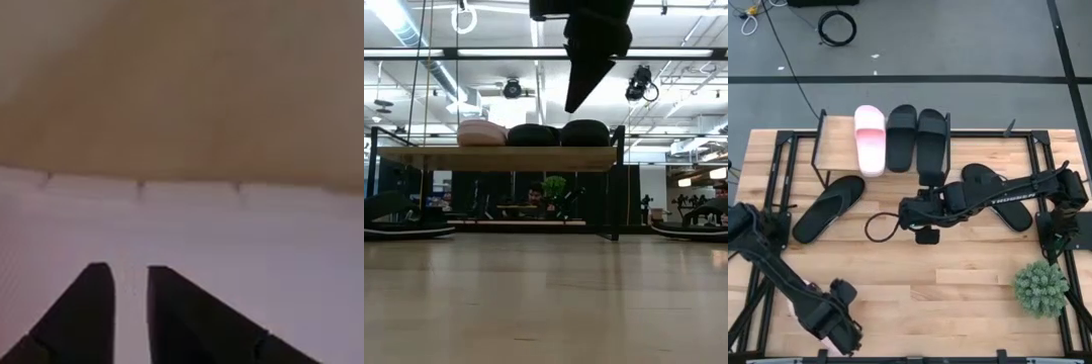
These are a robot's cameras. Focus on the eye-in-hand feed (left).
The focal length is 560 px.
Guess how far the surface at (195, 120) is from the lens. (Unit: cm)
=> Estimated at 15.5 centimetres.
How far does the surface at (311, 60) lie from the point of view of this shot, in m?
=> The surface at (311, 60) sits about 0.153 metres away.
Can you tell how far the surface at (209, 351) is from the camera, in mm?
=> Approximately 71 millimetres.
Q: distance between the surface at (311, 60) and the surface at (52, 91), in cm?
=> Estimated: 6.9 centimetres.
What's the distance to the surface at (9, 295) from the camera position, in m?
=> 0.151 metres.
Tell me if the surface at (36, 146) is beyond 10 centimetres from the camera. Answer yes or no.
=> Yes
